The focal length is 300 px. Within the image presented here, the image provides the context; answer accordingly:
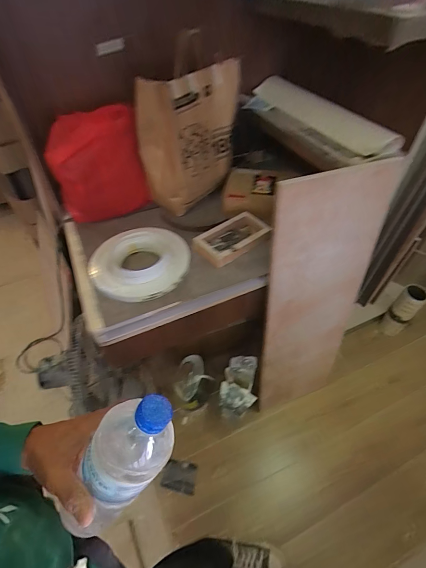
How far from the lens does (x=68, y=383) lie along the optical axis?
109.4 cm

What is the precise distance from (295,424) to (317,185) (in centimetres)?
109.0

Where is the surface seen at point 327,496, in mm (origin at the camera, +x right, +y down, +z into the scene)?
(459, 855, 1198)

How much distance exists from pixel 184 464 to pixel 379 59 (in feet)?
5.092

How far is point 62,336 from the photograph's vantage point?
5.282ft

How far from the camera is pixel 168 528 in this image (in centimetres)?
111.1

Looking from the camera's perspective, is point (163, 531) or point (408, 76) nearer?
point (408, 76)

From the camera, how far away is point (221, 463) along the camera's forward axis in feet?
4.132

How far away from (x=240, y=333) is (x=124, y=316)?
0.832 metres

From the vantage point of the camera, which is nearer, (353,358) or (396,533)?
(396,533)

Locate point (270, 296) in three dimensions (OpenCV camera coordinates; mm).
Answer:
(178, 38, 922)

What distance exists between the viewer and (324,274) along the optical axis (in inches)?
35.75

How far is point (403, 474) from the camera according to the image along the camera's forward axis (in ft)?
4.063

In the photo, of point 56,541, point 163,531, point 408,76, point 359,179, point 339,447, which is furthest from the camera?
point 339,447

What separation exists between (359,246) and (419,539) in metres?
1.125

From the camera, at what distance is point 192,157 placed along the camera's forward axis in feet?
3.019

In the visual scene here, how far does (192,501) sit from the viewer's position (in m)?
1.169

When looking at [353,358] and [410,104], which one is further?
[353,358]

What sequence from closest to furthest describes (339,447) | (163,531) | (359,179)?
1. (359,179)
2. (163,531)
3. (339,447)

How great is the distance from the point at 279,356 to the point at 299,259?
16.44 inches

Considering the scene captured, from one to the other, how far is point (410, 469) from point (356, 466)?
22.0cm

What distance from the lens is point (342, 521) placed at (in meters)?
1.145

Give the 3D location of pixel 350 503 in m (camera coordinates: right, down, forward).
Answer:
(0.545, 0.874, 1.185)
